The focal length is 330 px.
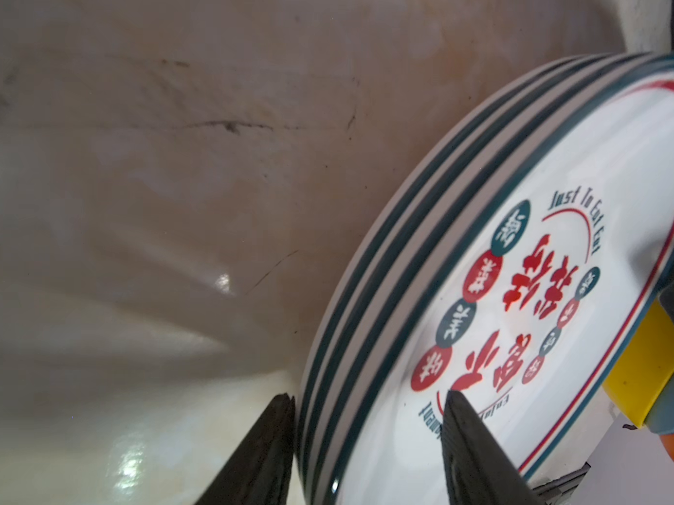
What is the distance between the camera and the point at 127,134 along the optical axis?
6.7 cm

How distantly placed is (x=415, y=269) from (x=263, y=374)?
0.07 meters

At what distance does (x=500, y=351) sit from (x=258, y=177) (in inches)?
4.61

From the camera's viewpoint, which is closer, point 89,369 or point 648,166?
point 89,369

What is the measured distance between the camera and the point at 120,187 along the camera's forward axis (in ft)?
0.23

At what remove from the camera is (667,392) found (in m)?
0.21

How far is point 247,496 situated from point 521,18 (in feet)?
0.47

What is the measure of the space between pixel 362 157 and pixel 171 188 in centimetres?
4.9

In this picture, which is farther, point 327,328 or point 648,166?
point 648,166

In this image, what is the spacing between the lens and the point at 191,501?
0.12 m

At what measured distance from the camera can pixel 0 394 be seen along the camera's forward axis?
0.08 meters

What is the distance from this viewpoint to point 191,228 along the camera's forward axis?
0.08m

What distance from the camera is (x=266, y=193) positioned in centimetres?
8.5

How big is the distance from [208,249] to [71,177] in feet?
0.10

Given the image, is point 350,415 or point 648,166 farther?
point 648,166

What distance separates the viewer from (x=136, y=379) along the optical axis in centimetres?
9.3

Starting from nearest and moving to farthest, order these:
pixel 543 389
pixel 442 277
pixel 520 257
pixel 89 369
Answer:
pixel 442 277 < pixel 89 369 < pixel 520 257 < pixel 543 389

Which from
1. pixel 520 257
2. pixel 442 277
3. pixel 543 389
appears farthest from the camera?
pixel 543 389

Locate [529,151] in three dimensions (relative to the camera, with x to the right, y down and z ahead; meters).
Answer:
(0.039, -0.019, 0.062)

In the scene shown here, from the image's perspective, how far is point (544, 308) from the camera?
13.6 cm

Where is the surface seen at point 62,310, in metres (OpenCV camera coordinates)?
(-0.059, 0.011, 0.077)

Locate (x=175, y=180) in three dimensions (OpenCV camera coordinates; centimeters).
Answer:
(-3.5, -1.5, 7.5)

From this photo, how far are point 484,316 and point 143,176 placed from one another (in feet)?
0.36
